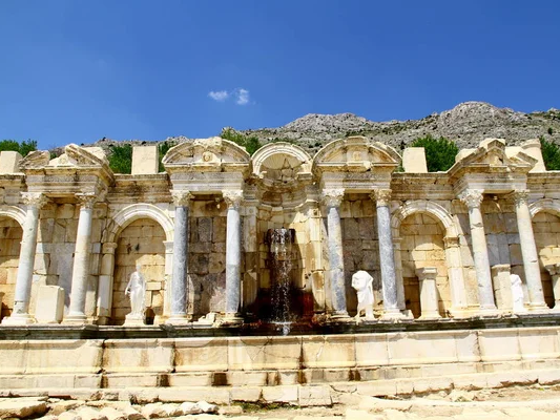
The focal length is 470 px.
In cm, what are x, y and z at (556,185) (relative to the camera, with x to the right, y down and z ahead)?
(1046, -94, 1790)

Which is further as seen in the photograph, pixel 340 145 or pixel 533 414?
pixel 340 145

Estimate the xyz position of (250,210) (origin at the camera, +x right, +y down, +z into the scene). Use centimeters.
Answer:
(-106, 2, 1709)

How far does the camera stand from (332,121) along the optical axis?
76884 millimetres

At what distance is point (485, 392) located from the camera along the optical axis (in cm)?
835

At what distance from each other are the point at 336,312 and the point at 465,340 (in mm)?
6130

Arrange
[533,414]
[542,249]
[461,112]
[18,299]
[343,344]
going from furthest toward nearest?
1. [461,112]
2. [542,249]
3. [18,299]
4. [343,344]
5. [533,414]

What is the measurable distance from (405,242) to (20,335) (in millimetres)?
13187

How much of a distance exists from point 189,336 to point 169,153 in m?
6.14

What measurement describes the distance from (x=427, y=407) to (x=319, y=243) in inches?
383

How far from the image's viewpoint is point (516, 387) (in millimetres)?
8646

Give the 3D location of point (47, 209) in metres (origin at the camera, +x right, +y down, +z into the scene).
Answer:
(-8.30, -0.02, 16.88)

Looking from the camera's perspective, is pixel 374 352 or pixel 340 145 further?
pixel 340 145

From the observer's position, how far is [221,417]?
7.23 m

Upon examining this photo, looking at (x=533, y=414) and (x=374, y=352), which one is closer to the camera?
(x=533, y=414)

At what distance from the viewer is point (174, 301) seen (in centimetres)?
1517

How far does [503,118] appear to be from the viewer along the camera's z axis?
213 feet

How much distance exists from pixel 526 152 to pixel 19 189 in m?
19.2

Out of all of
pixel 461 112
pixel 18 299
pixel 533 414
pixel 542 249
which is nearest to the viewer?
pixel 533 414

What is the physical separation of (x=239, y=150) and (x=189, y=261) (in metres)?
4.32

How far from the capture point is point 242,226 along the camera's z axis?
16.9m

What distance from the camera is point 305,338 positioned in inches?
345

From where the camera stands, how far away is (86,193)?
1584 centimetres
